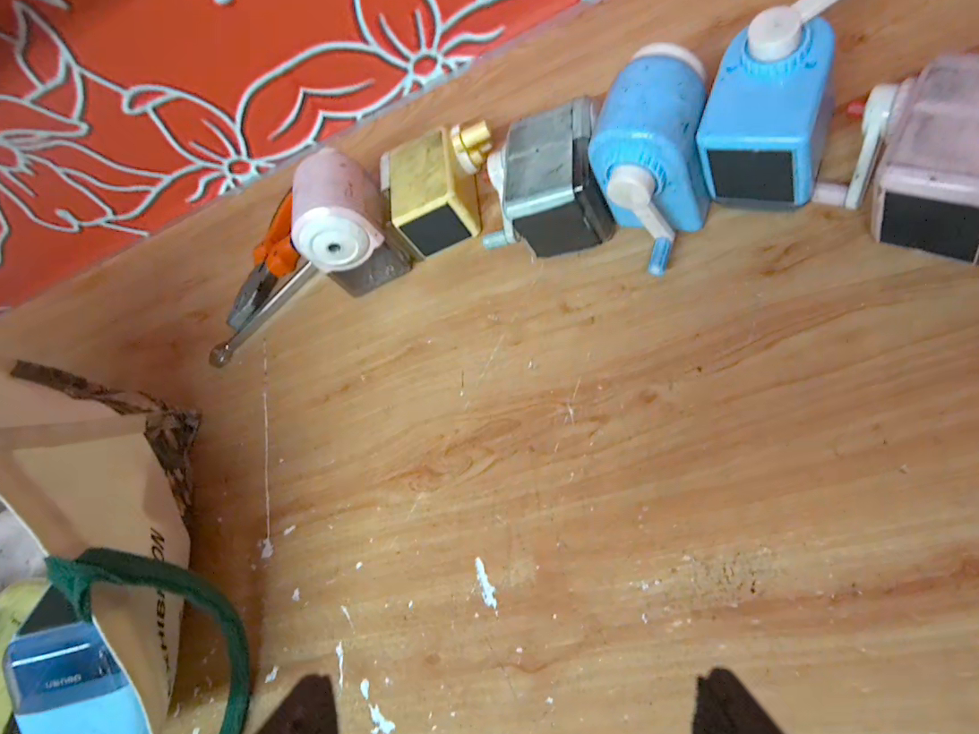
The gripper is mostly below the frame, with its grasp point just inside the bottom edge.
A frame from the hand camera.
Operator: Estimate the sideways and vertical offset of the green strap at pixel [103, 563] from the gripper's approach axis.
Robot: The alignment correction needed for the green strap at pixel [103, 563] in the end effector's frame is 20.9 cm to the left and 13.0 cm down.
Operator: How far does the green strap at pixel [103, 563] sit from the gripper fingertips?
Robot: Around 29.5 cm to the green strap at pixel [103, 563].
